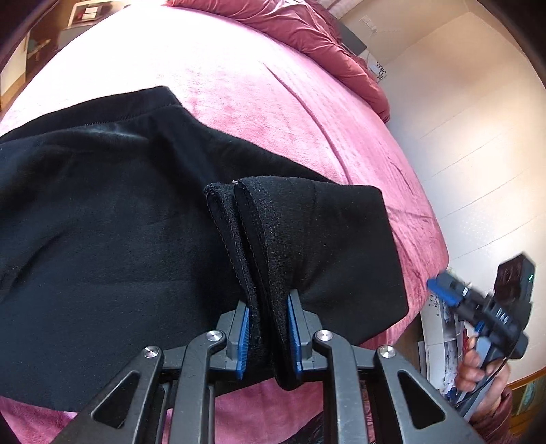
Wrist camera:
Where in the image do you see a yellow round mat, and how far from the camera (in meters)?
Yellow round mat not visible.
What's the range from the camera to point 404,343? Round it.
1.16 m.
At which pixel can you see the pink bed, and how far away, in meters?
273,102, 0.30 m
